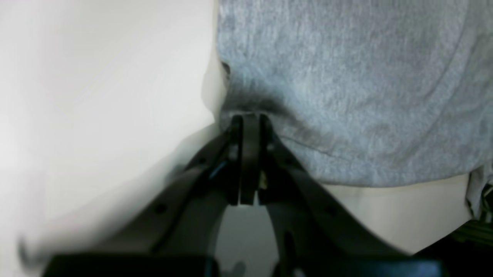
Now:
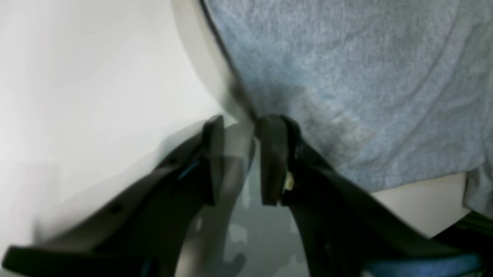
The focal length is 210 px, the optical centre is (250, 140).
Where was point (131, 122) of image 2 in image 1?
[176, 90]
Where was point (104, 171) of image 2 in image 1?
[147, 136]
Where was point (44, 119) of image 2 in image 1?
[96, 76]
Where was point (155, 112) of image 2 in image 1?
[200, 83]
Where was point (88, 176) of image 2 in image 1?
[132, 138]
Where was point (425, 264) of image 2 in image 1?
on the gripper
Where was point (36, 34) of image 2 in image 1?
out of view
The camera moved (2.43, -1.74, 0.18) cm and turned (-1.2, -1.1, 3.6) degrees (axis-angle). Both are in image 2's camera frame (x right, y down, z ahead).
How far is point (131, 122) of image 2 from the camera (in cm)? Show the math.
Same point in image 1: (176, 90)
Lens distortion: small
With the camera's turn undone = (176, 90) rotated by (1.2, 1.1, -3.6) degrees = (177, 90)
Shift in x = 177 − 131 = 46 px
Pixels from centre = 177 − 250 = -73 px
Depth = (focal length × move right − pixels from centre × move ahead) / shift = (210 × 2.43 − (-73) × 0.18) / 46 = (510.3 − (-13.14)) / 46 = 523.44 / 46 = 11.4 cm
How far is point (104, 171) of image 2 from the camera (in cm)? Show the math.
Same point in image 1: (147, 136)
Lens distortion: small
With the camera's turn undone = (147, 136) rotated by (1.2, 1.1, -3.6) degrees = (152, 138)
Shift in x = 152 − 104 = 48 px
Pixels from centre = 152 − 250 = -98 px
Depth = (focal length × move right − pixels from centre × move ahead) / shift = (210 × 2.43 − (-98) × 0.18) / 48 = (510.3 − (-17.64)) / 48 = 527.94 / 48 = 11.0 cm
